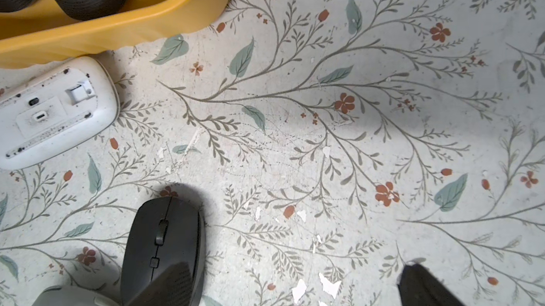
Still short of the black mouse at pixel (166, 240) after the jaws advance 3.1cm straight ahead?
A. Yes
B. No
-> A.
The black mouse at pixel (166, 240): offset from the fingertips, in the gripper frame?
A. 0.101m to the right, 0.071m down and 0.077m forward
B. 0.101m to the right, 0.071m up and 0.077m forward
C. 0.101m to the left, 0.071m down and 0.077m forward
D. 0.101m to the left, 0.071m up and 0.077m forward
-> C.
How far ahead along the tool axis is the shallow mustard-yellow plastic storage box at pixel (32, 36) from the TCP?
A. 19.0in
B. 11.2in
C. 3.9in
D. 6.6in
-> C.
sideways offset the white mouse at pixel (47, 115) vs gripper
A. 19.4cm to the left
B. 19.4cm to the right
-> A.
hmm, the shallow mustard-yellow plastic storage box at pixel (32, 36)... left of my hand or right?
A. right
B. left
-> B.
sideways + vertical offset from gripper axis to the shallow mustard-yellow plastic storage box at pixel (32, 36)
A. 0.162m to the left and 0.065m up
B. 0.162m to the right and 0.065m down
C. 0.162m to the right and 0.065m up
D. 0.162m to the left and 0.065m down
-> A.
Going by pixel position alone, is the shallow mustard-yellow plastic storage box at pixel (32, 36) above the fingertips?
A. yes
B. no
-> A.
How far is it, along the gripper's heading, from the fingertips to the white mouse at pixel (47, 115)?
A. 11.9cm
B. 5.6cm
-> A.
